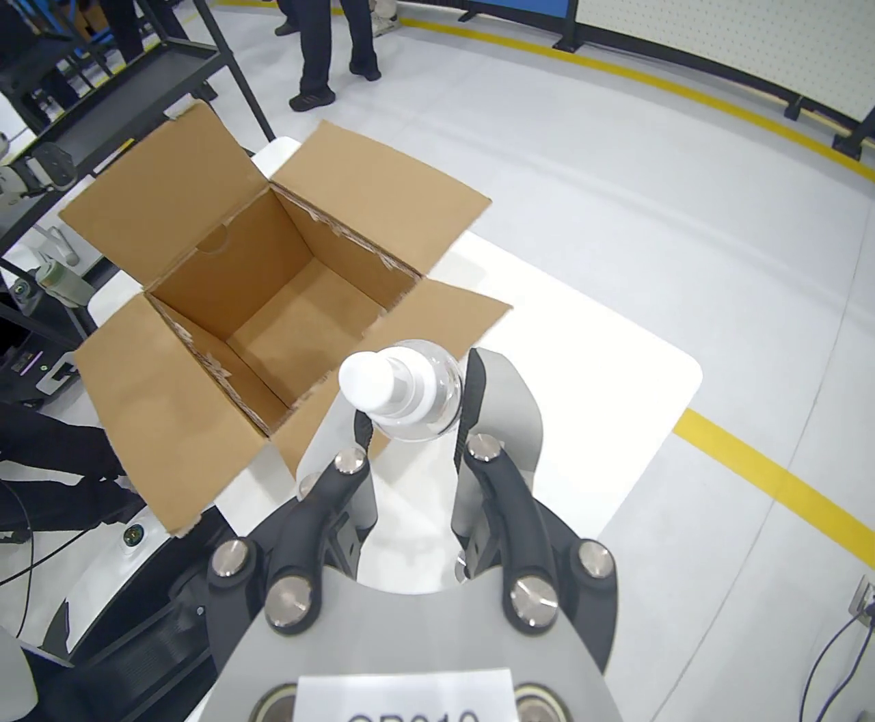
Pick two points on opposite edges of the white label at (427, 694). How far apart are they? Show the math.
Actual span ≈ 3.3 cm
Opposite edges: (296, 694), (514, 694)
Apparent span = 514 - 296 = 218 px
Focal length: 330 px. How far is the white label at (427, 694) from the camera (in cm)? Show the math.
Distance from the camera = focal length × actual span / apparent span = 330 × 3.3 / 218 = 5.0 cm
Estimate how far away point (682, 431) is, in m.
0.944
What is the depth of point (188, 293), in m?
0.467
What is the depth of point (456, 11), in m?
2.136
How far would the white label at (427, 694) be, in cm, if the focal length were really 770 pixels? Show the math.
Distance from the camera = focal length × actual span / apparent span = 770 × 3.3 / 218 = 11.7 cm
